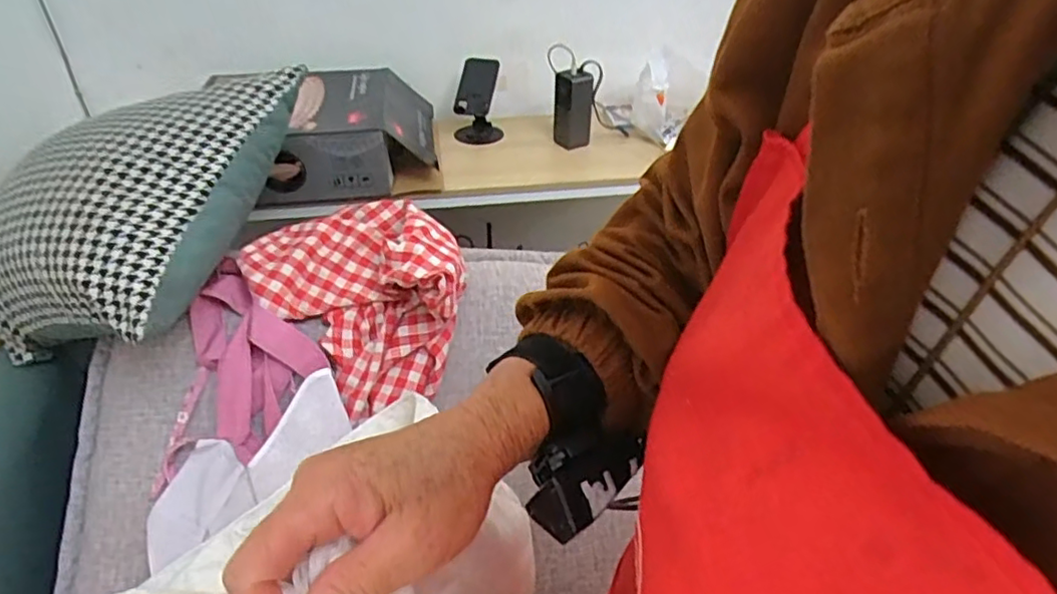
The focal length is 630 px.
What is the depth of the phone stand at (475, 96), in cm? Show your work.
Edge pixels: (476, 57), (479, 145)
Actual span ~ 15.4 cm
Apparent span = sqrt((479 - 476)**2 + (145 - 57)**2) = 88 px
Distance = focal length * actual span / apparent span = 630 * 15.4 / 88 = 110.2 cm
